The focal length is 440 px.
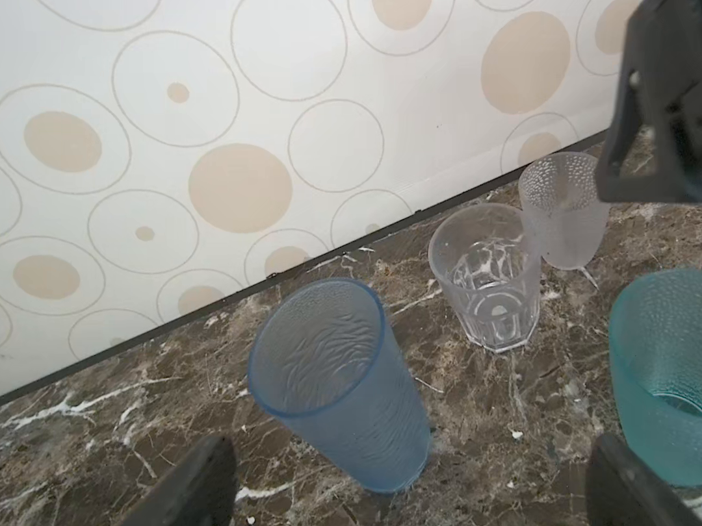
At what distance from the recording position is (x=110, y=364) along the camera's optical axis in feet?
1.78

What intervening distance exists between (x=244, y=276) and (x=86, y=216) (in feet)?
0.56

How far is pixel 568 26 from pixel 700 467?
1.285 ft

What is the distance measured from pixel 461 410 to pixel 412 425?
66 millimetres

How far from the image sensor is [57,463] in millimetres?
479

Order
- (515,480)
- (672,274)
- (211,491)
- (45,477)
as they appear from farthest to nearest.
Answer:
(45,477), (515,480), (672,274), (211,491)

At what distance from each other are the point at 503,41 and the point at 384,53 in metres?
0.13

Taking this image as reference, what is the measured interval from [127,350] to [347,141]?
0.33 meters

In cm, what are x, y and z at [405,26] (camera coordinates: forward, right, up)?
(40.1, 5.4, 21.5)

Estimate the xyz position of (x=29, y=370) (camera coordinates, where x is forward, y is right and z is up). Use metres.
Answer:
(0.601, -0.379, -0.115)

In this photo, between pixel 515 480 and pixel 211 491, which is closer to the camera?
pixel 211 491

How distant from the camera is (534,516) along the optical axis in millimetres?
283

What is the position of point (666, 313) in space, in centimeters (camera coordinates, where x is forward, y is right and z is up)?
(22.7, 17.6, -2.7)

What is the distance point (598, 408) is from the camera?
302 millimetres

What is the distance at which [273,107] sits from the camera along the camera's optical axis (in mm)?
437

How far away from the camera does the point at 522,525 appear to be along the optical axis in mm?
283

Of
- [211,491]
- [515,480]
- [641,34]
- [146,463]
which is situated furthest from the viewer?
[146,463]

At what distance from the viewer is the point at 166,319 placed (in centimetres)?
58.4

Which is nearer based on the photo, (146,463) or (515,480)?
(515,480)

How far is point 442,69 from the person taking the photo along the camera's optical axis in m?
0.43

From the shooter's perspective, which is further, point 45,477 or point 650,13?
point 45,477

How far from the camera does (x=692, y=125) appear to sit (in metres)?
0.10

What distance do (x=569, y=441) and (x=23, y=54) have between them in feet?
1.66
